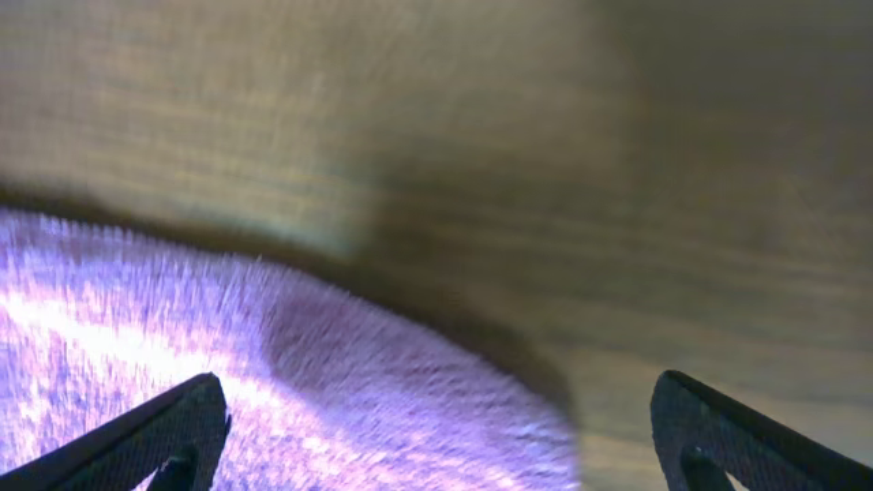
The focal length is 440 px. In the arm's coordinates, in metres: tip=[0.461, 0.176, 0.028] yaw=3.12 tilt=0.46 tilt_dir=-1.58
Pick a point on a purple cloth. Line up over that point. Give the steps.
Purple cloth: at (371, 408)
Spot straight below the gripper: (432, 363)
Error right in the picture ≈ -0.018 m
Error up in the picture ≈ -0.013 m
Picture right, in the arm's axes = (cos(yaw), sin(yaw)) = (cos(3.12), sin(3.12)) = (-1.000, 0.022)
Picture up, in the arm's axes = (-sin(yaw), cos(yaw)) = (-0.022, -1.000)
Move = error right × picture right + error up × picture up = -0.018 × (-1.000, 0.022) + (-0.013) × (-0.022, -1.000) = (0.018, 0.013) m
Target = tip + move = (0.461, 0.176) + (0.018, 0.013) = (0.479, 0.189) m
Length of the move = √(0.018² + 0.013²) = 0.022 m
Lined up already (within 0.02 m)? 0.022 ≥ 0.02, so no
